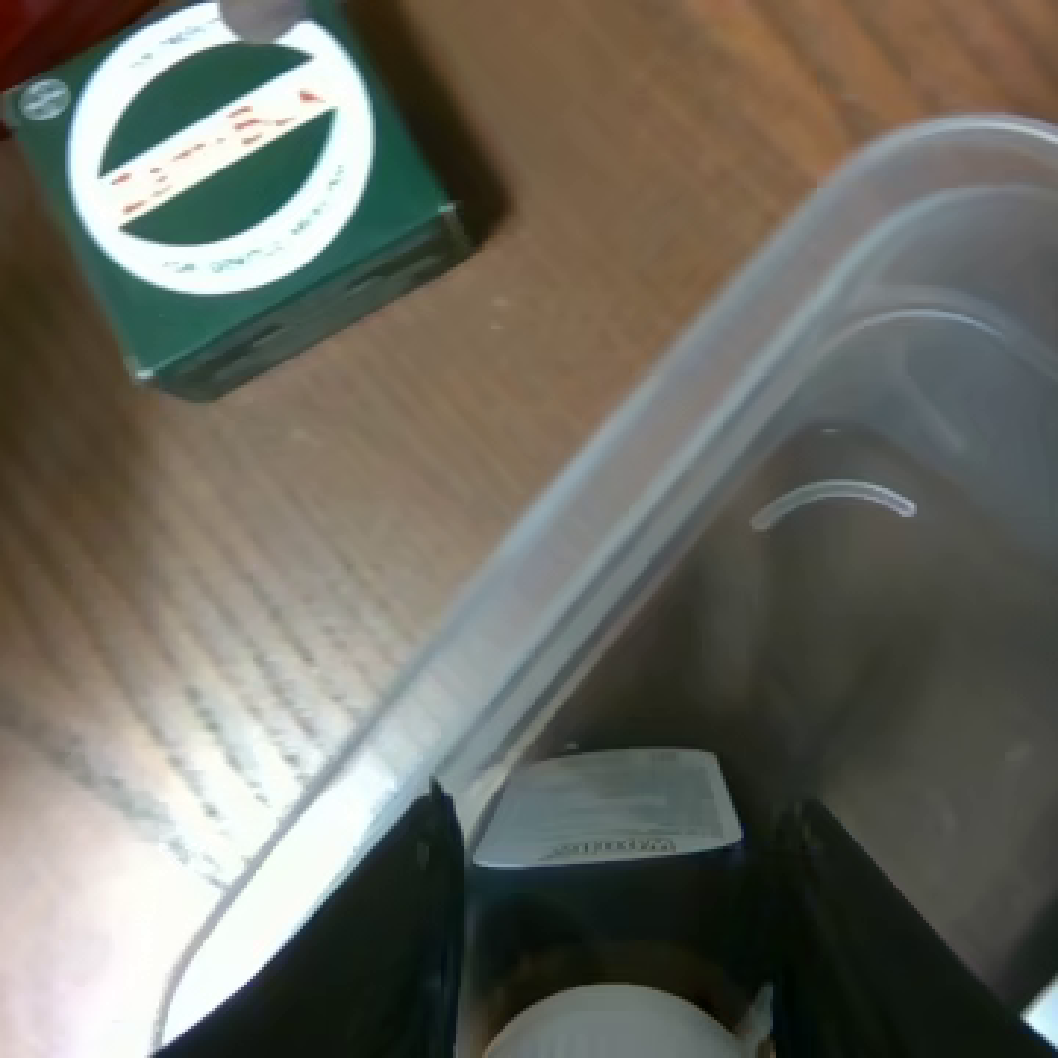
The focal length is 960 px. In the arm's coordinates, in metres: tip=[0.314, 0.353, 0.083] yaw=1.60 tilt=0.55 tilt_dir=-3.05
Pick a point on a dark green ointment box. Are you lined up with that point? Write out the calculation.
Dark green ointment box: at (254, 207)
Spot straight below the gripper: (640, 760)
Offset right in the picture ≈ -0.067 m
Offset up in the picture ≈ 0.098 m
Picture right, in the arm's axes = (cos(yaw), sin(yaw)) = (cos(1.60), sin(1.60)) = (-0.029, 1.000)
Picture up, in the arm's axes = (-sin(yaw), cos(yaw)) = (-1.000, -0.029)
Move = offset right × picture right + offset up × picture up = -0.067 × (-0.029, 1.000) + 0.098 × (-1.000, -0.029) = (-0.096, -0.070) m
Target = tip + move = (0.314, 0.353) + (-0.096, -0.070) = (0.218, 0.283) m
Length of the move = √((-0.096)² + (-0.070)²) = 0.119 m
Lined up (within 0.02 m)? 0.119 ≥ 0.02, so no
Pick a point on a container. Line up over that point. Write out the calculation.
Container: at (1018, 515)
Spot straight below the gripper: (640, 760)
Offset right in the picture ≈ 0.073 m
Offset up in the picture ≈ 0.047 m
Picture right, in the arm's axes = (cos(yaw), sin(yaw)) = (cos(1.60), sin(1.60)) = (-0.029, 1.000)
Picture up, in the arm's axes = (-sin(yaw), cos(yaw)) = (-1.000, -0.029)
Move = offset right × picture right + offset up × picture up = 0.073 × (-0.029, 1.000) + 0.047 × (-1.000, -0.029) = (-0.049, 0.072) m
Target = tip + move = (0.314, 0.353) + (-0.049, 0.072) = (0.265, 0.425) m
Length of the move = √((-0.049)² + 0.072²) = 0.087 m
Lined up already (within 0.02 m)? 0.087 ≥ 0.02, so no
